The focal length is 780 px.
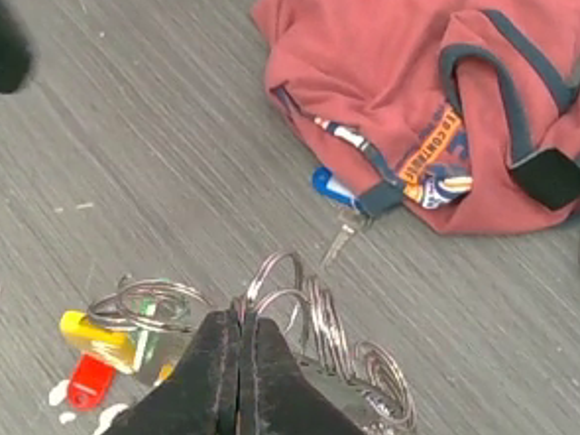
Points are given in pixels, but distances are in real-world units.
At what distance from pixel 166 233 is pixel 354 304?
5.10 inches

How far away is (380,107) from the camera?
506mm

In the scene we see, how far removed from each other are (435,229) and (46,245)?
0.251 m

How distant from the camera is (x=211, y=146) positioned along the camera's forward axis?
0.528 m

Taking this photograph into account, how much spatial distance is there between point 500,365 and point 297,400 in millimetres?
406

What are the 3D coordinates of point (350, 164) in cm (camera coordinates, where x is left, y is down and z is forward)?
(-3.9, -3.4, 50.0)

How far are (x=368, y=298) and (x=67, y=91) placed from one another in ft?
0.832

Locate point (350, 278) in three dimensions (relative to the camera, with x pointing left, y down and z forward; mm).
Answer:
(-38, 39, 494)

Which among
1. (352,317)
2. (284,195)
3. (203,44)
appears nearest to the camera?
(352,317)

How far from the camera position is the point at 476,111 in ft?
1.630

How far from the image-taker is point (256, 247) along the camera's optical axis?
0.500 metres

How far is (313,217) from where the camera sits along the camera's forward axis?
0.511 meters

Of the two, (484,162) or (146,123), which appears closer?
(484,162)

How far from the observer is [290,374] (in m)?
0.108

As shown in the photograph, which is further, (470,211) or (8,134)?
(8,134)

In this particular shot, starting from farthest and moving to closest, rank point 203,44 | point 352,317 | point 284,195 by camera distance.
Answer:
point 203,44 > point 284,195 > point 352,317

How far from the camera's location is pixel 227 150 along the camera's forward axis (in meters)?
0.527

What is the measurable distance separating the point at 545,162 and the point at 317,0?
188 mm

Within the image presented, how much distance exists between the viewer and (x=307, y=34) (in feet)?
1.726

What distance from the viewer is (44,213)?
19.72 inches

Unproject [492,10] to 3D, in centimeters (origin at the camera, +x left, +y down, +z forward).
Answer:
(-13.5, -13.8, 52.8)

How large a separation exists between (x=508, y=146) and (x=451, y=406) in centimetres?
16.6

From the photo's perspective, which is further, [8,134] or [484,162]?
[8,134]
